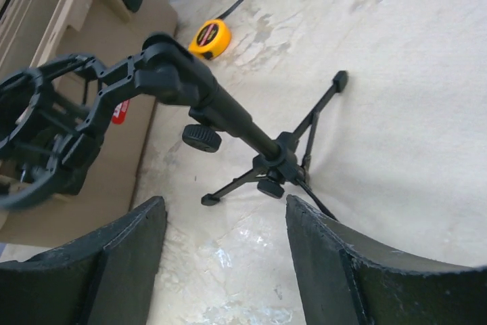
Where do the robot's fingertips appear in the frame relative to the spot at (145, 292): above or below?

above

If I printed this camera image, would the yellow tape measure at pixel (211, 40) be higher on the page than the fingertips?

yes

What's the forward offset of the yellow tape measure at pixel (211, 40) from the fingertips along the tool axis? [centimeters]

about 32.5 centimeters

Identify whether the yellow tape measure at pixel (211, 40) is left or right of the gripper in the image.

left

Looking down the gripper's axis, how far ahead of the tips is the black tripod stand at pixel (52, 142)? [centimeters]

about 1.4 centimeters

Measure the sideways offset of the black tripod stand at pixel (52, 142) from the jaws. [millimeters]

left 75 millimeters

